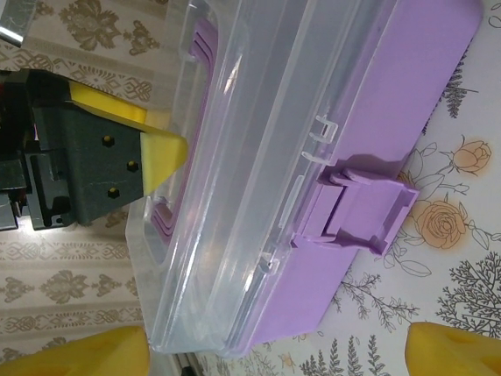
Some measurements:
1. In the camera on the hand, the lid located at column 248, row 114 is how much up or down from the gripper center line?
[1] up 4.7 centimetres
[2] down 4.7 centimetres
1
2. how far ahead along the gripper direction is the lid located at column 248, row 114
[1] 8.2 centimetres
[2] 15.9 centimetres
1
